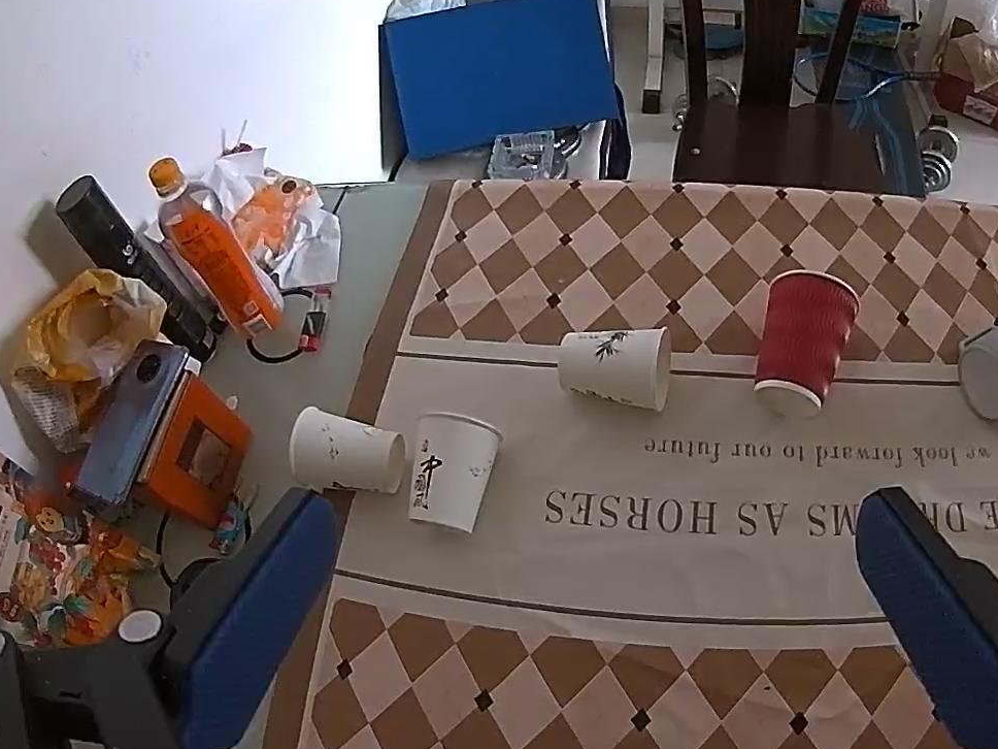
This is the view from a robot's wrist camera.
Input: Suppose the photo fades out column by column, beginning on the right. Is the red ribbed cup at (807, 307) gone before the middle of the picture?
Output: yes
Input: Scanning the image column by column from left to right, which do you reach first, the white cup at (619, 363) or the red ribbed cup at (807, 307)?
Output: the white cup
